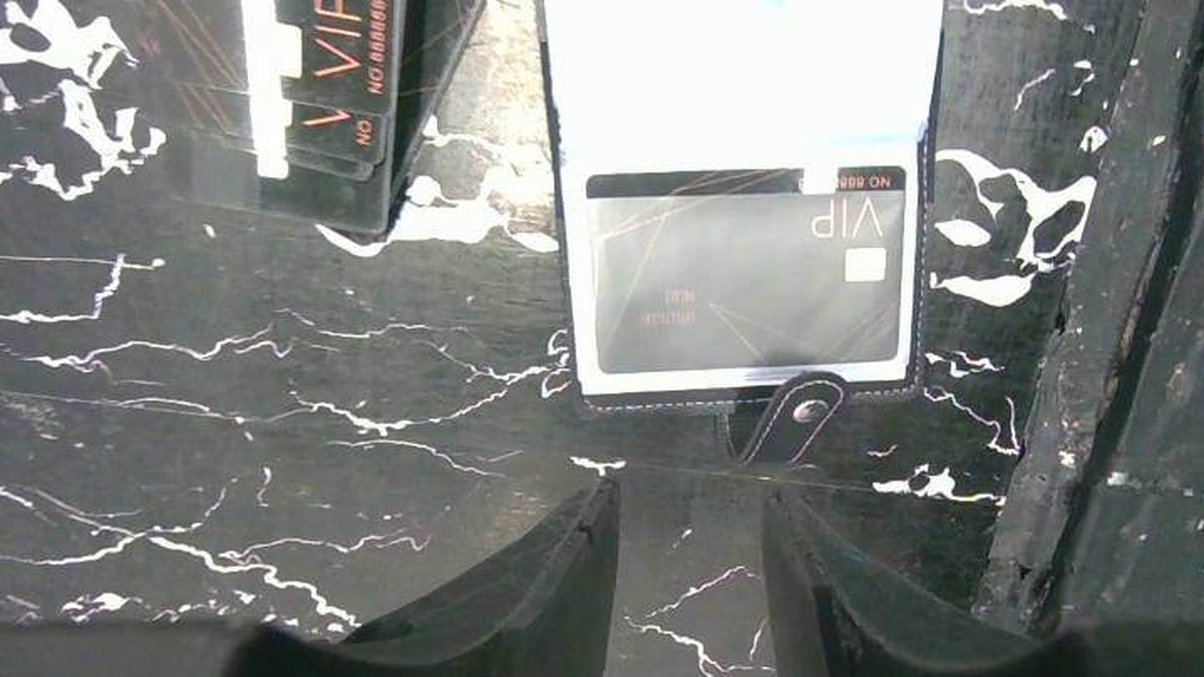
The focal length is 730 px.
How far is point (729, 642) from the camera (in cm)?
24.8
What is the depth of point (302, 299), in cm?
20.3
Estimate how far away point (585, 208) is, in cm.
19.1
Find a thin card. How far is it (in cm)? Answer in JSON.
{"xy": [308, 51], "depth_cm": 16.8}
